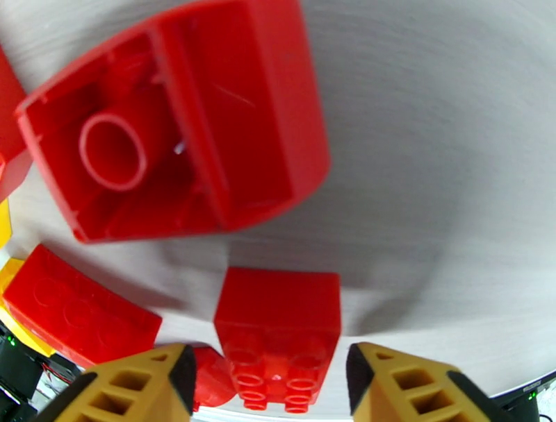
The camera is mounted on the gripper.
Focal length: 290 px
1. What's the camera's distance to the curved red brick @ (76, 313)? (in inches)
The curved red brick @ (76, 313) sits about 3.2 inches away.
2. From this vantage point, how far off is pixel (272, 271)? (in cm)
Depth: 7.8 centimetres.
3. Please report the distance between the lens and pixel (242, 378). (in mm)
Looks like 76 millimetres.
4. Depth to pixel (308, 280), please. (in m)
Pixel (308, 280) sits about 0.076 metres away.
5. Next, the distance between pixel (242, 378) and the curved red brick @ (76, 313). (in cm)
That's roughly 6.4 centimetres.
